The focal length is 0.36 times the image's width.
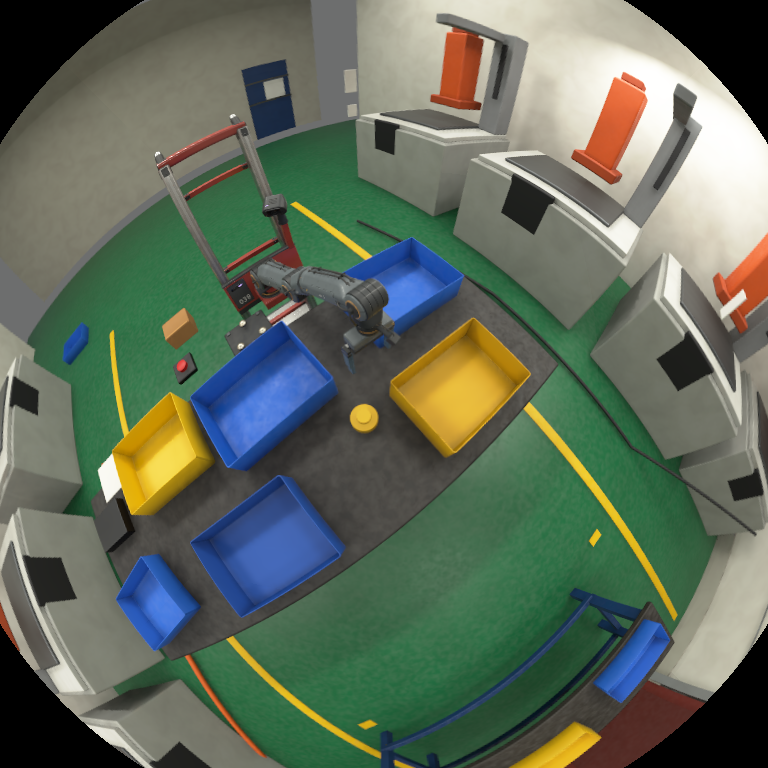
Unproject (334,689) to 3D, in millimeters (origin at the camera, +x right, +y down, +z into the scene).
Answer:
(-346, 2137, 1011)

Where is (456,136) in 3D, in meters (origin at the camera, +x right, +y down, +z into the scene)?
(0.718, -2.453, 1.848)

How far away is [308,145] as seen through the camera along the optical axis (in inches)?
150.06

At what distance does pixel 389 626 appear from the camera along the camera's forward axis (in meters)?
1.26

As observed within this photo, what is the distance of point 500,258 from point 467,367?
5.986ft

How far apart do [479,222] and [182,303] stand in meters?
3.07

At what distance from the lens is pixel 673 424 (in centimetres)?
141.8

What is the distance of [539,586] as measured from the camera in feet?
4.34

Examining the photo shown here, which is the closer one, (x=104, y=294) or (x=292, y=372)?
(x=292, y=372)

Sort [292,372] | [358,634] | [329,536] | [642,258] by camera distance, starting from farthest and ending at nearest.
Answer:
1. [642,258]
2. [358,634]
3. [292,372]
4. [329,536]

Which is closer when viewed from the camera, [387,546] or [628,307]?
[387,546]

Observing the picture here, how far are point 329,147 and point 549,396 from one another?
17.757ft

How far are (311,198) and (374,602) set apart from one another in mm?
4136

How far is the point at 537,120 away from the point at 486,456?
408.2 cm

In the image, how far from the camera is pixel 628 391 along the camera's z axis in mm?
1782

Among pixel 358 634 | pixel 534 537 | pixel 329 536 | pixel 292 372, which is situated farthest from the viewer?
pixel 534 537

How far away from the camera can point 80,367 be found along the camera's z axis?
6.310 ft

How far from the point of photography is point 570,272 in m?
1.74

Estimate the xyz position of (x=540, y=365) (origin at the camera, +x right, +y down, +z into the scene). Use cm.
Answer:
(70.7, -8.4, 109.3)

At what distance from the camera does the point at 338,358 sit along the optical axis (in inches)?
42.85

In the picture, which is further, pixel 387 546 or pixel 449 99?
pixel 449 99

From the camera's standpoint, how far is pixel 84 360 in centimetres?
196.1

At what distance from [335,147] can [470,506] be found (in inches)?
228.02
